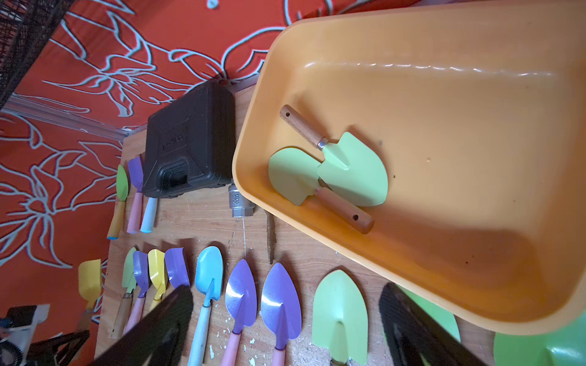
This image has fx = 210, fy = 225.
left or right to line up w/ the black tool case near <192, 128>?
left

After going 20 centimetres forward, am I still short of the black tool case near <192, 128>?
yep

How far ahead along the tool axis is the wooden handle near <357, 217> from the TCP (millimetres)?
144 millimetres

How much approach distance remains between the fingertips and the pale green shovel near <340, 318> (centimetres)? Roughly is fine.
10 centimetres

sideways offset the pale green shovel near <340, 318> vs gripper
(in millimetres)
right 70 millimetres

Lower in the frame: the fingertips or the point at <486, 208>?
the fingertips

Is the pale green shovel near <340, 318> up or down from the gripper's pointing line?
down

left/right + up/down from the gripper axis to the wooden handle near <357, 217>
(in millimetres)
right 85 millimetres; down 65 millimetres

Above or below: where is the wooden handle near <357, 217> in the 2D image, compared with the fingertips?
above

